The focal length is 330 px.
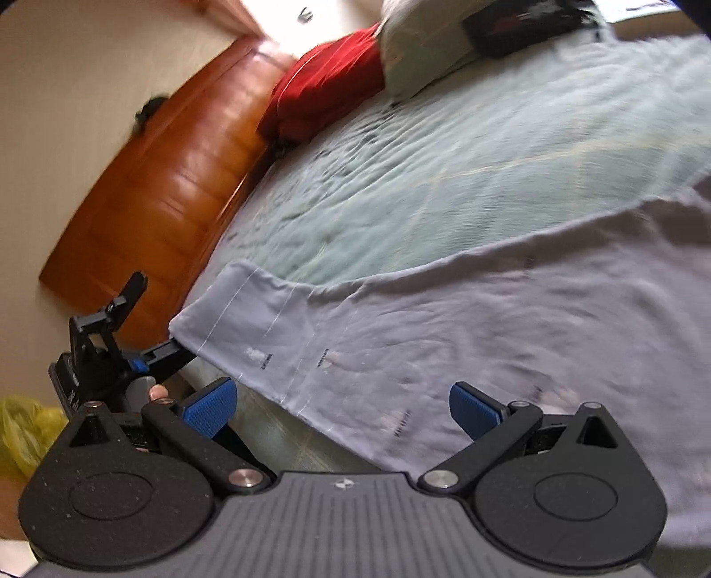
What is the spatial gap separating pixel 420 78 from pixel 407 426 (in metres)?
0.611

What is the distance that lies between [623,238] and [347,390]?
0.736ft

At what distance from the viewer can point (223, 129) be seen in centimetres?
114.6

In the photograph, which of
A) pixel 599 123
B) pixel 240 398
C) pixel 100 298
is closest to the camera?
pixel 599 123

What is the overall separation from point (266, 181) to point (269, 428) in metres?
1.001

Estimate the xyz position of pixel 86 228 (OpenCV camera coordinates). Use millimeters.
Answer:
(-919, -277, 891)

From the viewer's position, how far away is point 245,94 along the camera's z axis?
118.7 cm

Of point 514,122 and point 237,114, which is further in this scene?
point 237,114

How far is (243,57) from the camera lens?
1184 millimetres

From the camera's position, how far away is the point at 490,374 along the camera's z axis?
17.4cm

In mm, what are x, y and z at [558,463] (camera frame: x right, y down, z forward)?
(46, 34, 55)

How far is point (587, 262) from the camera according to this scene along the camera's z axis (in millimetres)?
157

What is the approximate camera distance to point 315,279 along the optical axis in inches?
15.87

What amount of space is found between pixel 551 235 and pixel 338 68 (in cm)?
87.8

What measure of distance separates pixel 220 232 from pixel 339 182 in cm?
75.3

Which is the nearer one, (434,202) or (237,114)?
(434,202)

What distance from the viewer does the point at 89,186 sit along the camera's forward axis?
924mm

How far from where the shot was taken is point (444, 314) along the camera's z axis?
0.223 metres

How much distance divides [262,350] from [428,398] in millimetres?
197

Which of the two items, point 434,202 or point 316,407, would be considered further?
point 434,202

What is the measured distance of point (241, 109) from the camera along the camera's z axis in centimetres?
118.0

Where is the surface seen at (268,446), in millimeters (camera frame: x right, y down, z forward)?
(-78, 142, 310)

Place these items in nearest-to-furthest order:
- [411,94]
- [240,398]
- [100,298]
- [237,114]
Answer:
[240,398]
[411,94]
[100,298]
[237,114]
